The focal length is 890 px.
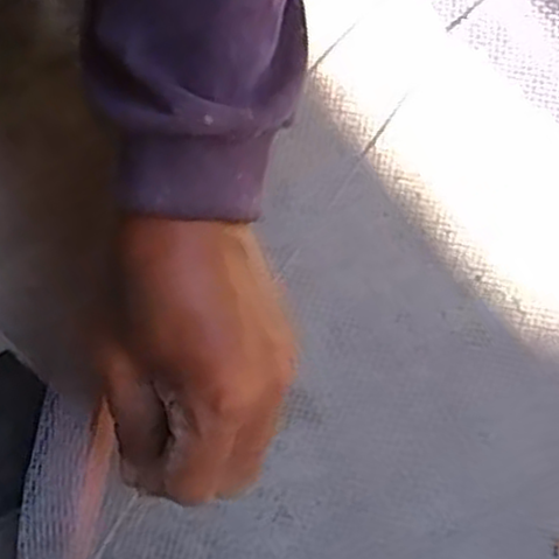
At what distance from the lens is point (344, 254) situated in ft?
1.63

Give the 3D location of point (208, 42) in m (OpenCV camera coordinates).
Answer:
(-0.025, -0.083, 0.313)

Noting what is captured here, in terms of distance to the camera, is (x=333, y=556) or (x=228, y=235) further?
(x=333, y=556)

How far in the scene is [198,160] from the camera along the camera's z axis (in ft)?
1.06

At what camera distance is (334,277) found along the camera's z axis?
1.622 ft

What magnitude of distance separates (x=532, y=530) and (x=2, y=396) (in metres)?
0.27

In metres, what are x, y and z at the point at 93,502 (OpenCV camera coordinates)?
(-0.087, 0.104, 0.406)

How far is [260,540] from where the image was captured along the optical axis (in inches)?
17.44

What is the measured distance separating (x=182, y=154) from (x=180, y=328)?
2.51 inches

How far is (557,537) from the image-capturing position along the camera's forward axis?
17.56 inches

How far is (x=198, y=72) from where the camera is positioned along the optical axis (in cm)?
31.6

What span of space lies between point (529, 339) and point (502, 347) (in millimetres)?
15

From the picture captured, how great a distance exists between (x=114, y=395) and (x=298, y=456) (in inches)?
5.36

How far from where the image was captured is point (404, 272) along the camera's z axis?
0.50 meters

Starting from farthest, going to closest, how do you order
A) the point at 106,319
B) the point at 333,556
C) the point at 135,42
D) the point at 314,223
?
the point at 314,223, the point at 333,556, the point at 106,319, the point at 135,42

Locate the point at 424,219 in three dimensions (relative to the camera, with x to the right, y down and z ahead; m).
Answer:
(0.080, -0.033, 0.509)

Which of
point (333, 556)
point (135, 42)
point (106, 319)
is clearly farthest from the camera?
point (333, 556)

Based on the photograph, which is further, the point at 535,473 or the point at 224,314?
the point at 535,473

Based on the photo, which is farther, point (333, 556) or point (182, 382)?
point (333, 556)

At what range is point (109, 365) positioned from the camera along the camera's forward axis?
34.4cm

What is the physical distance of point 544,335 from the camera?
0.48 m

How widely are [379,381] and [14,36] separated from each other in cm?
30.2

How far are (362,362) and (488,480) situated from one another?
0.283 ft
